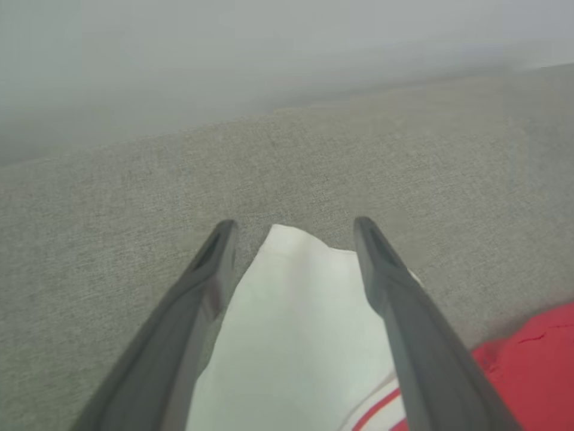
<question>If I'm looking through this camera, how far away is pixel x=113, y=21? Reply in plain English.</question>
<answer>27.0 cm, roughly.</answer>
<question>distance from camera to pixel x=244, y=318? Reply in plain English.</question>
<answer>The depth is 17.5 cm.</answer>
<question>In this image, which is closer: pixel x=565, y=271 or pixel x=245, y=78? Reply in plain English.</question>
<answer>The closer one is pixel x=565, y=271.</answer>
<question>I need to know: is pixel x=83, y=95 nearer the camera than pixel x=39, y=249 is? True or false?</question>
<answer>False.</answer>
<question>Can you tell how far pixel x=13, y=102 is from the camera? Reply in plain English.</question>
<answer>Somewhere near 31.9 cm.</answer>
